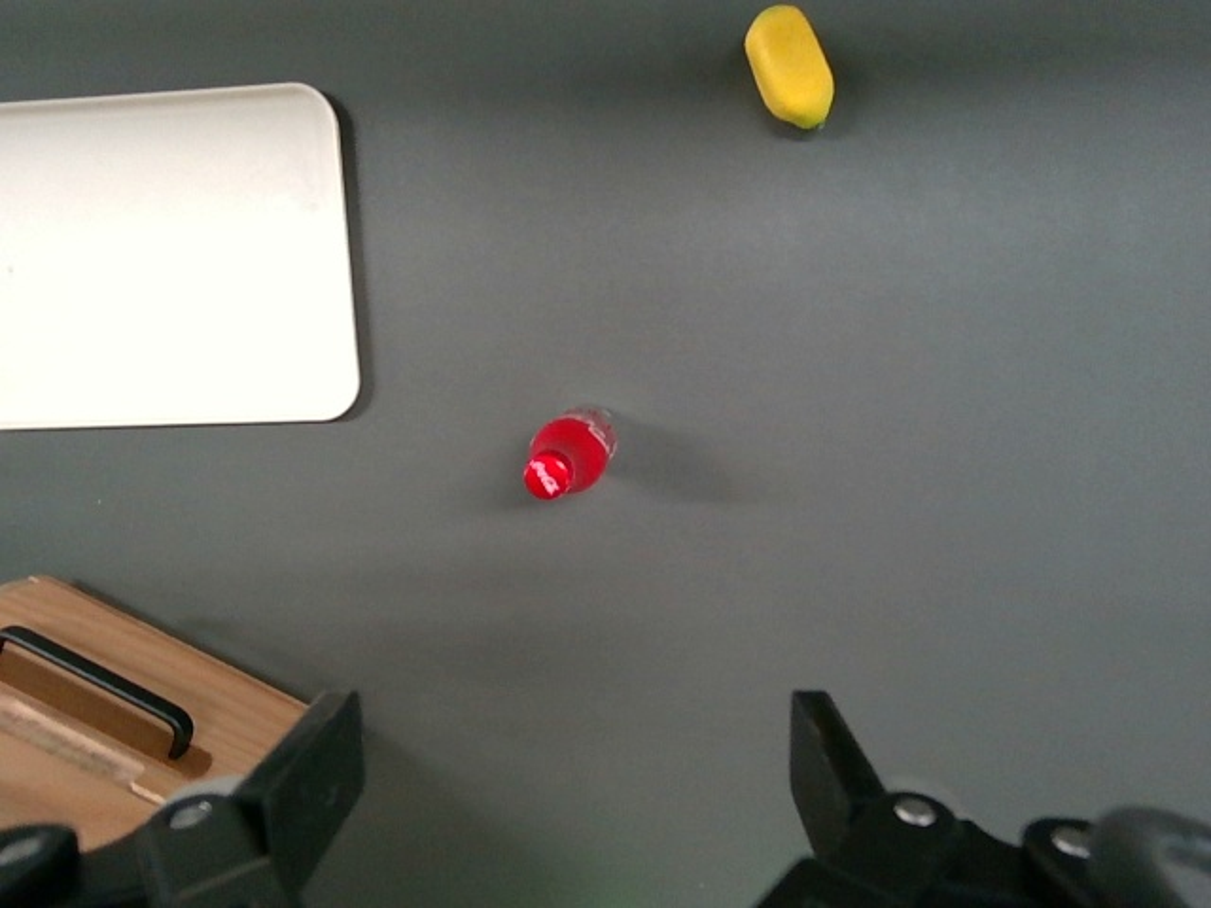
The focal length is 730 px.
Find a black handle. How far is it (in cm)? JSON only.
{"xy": [99, 678], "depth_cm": 53.7}
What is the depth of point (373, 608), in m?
0.65
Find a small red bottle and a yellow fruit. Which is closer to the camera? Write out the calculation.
Small red bottle: pixel (568, 454), depth ≈ 43.4 cm
Yellow fruit: pixel (789, 67), depth ≈ 51.1 cm
Compare the depths: 43.4 < 51.1
Closer: small red bottle
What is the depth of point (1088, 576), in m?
0.59
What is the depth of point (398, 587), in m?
0.64
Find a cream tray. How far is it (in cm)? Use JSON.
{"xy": [171, 254], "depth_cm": 61.1}
